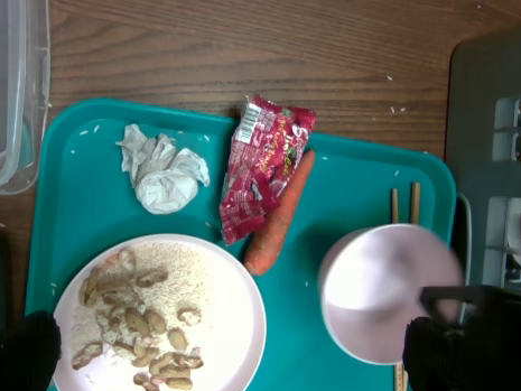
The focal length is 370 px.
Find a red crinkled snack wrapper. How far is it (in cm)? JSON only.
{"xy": [272, 132], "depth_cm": 31.7}
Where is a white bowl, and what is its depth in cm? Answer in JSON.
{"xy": [392, 259], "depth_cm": 34.4}
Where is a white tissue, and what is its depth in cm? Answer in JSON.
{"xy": [166, 171], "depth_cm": 29.7}
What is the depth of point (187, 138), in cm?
32.8
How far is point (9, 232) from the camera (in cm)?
29.8
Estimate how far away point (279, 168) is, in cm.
33.0
